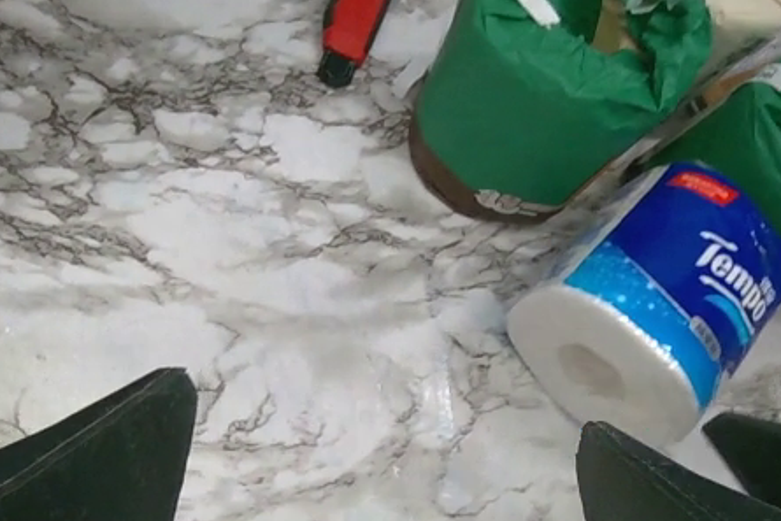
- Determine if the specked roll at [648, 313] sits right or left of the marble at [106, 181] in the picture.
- Right.
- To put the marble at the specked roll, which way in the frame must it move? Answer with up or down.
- Down.
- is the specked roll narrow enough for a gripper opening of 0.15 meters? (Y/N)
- Y.
